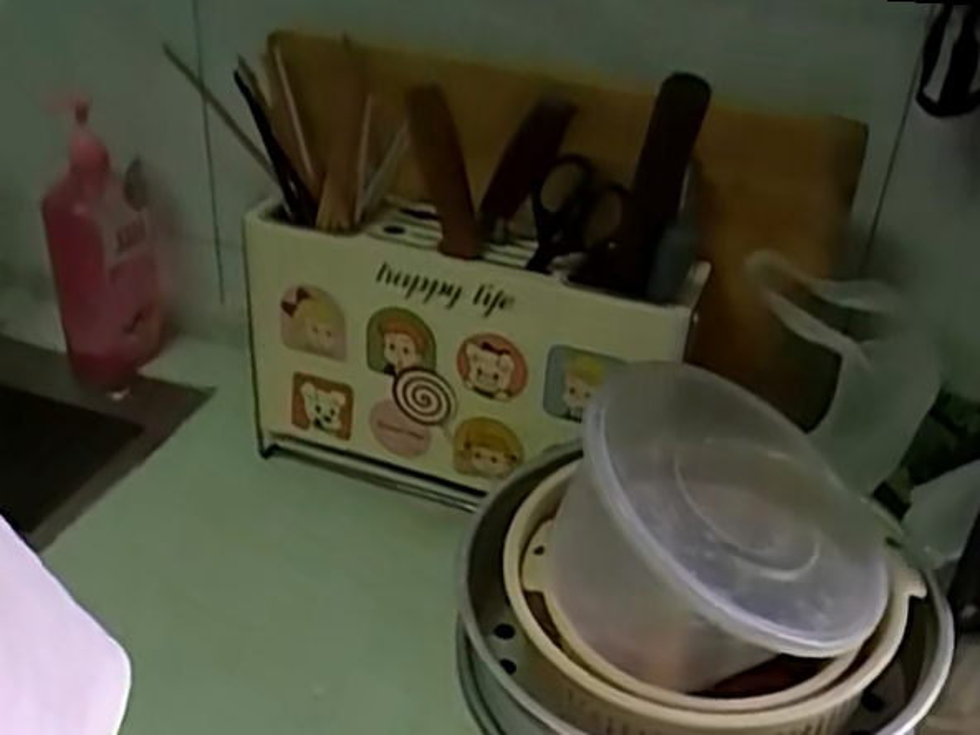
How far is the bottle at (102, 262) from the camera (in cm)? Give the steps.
Endpoints: (75, 99), (127, 383)
Actual size ~ 27.4 cm
Size in pixels = sqrt((127 - 75)**2 + (383 - 99)**2) = 289 px
Focal length ~ 1030 px
Distance from the camera = focal length * actual size / size in pixels = 1030 * 27.4 / 289 = 97.7 cm
